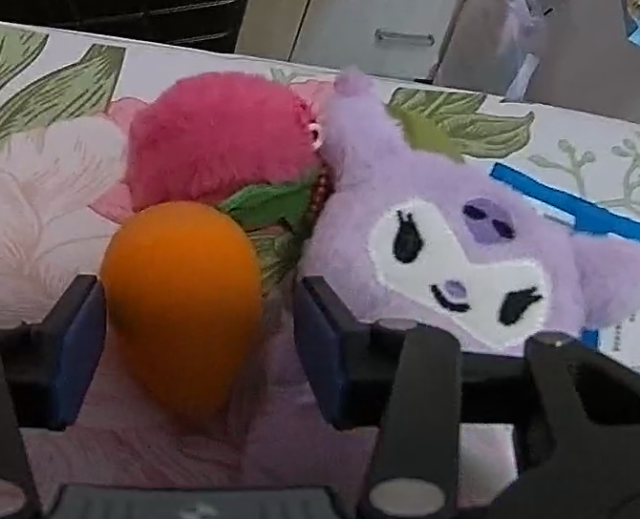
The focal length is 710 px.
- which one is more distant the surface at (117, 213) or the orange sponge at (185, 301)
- The surface at (117, 213).
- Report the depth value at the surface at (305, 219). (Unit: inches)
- Estimated at 7.5 in.
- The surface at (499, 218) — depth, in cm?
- 17.8 cm.
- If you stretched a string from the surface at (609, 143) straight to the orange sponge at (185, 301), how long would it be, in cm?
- The distance is about 23.6 cm.
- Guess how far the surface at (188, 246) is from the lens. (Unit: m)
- Estimated at 0.161 m.
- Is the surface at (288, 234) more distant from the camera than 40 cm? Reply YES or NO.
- NO
